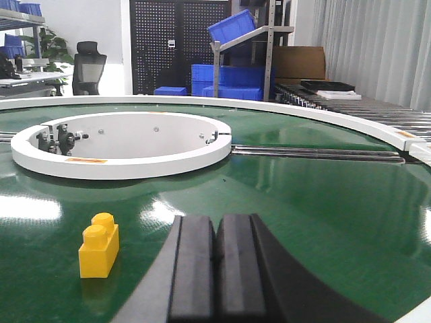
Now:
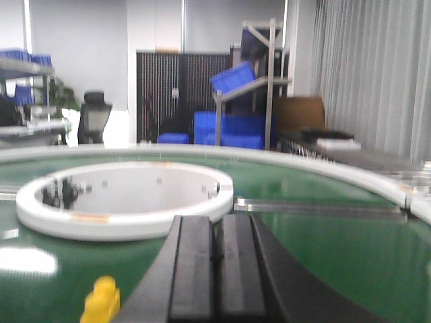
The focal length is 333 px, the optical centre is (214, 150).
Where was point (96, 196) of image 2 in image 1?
[93, 142]
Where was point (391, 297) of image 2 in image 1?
[385, 230]
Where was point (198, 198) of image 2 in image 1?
[196, 144]
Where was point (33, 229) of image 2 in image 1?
[30, 171]
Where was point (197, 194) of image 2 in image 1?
[195, 141]
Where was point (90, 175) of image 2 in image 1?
[86, 124]
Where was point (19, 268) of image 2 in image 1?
[18, 206]
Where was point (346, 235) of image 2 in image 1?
[343, 176]
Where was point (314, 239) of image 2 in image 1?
[310, 180]
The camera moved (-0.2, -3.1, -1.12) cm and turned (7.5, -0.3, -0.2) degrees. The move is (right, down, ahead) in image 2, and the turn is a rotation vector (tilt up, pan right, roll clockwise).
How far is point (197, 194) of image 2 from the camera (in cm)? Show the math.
Same point in image 1: (195, 141)
Lens distortion: small
Without the rotation = (195, 141) rotated by (-7.5, 0.3, 0.2) degrees = (197, 185)
Parallax in y = 185 - 194 = -9 px, too small to triangulate
Depth ≈ 117.5 cm
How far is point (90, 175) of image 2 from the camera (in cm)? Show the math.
Same point in image 1: (86, 124)
Lens distortion: small
Without the rotation = (86, 124) rotated by (-7.5, 0.3, 0.2) degrees = (88, 167)
Parallax in y = 167 - 175 = -8 px, too small to triangulate
Depth ≈ 113.7 cm
